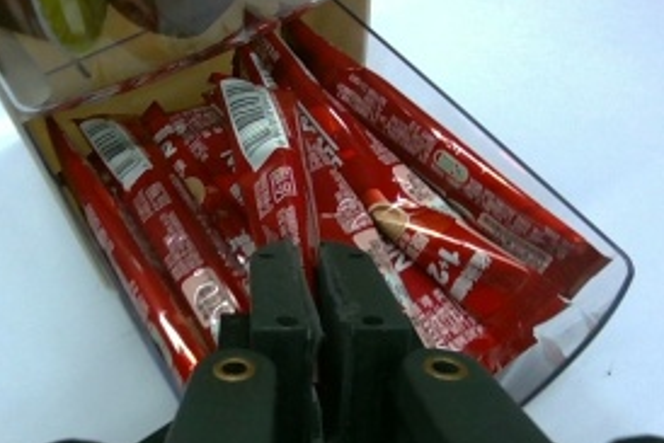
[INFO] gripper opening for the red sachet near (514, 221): 0.016m
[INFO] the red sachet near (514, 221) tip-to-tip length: 0.136m
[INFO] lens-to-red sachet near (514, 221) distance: 0.157m
